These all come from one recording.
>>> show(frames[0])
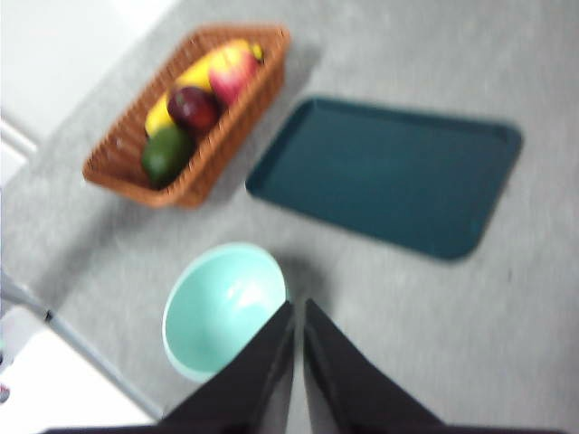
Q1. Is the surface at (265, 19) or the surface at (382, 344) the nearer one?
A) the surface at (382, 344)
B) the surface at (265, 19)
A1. A

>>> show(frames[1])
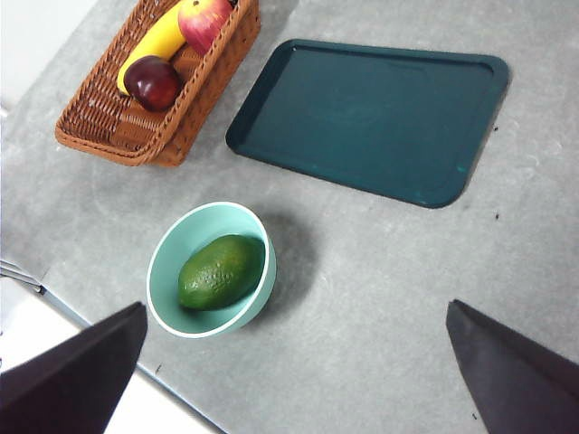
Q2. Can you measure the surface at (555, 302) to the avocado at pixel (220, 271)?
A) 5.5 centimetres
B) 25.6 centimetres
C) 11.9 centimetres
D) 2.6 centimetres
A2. B

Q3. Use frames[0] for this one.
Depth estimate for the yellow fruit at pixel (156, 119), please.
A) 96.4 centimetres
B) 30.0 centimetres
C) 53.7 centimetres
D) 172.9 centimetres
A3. C

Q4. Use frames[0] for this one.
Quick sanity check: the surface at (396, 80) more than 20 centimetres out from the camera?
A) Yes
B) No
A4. A

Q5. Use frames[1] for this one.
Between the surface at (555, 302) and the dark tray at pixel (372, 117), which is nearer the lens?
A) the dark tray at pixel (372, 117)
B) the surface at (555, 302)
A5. B

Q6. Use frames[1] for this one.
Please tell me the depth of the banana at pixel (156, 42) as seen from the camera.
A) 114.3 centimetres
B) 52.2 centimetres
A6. B

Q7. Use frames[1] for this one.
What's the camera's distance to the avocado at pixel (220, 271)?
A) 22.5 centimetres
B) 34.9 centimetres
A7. B

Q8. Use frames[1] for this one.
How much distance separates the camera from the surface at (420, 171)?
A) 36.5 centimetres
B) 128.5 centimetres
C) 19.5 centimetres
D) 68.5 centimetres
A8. A

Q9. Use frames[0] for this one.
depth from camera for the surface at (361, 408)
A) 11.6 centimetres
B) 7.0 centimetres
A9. B

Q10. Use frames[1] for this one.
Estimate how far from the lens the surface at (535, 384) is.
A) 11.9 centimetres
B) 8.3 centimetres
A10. B

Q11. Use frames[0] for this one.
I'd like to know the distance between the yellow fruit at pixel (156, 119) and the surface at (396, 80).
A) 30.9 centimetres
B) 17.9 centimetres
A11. A

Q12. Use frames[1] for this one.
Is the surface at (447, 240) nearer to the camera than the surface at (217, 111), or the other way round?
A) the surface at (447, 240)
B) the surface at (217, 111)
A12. A

